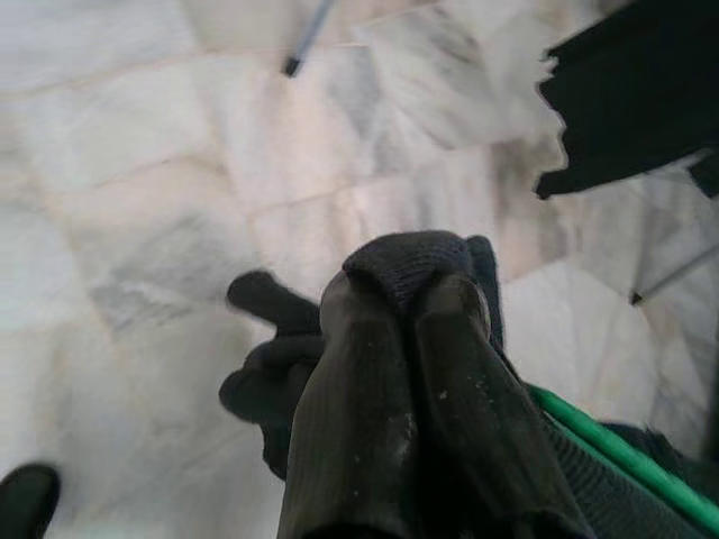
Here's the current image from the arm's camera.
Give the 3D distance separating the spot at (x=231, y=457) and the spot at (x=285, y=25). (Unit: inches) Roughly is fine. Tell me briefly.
28 in or so.
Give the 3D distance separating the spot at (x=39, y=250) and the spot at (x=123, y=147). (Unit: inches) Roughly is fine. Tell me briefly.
7 in or so.
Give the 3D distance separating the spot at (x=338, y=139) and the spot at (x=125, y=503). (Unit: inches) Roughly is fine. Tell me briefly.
25 in or so.
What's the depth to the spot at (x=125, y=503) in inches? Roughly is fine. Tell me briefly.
Close to 23 in.
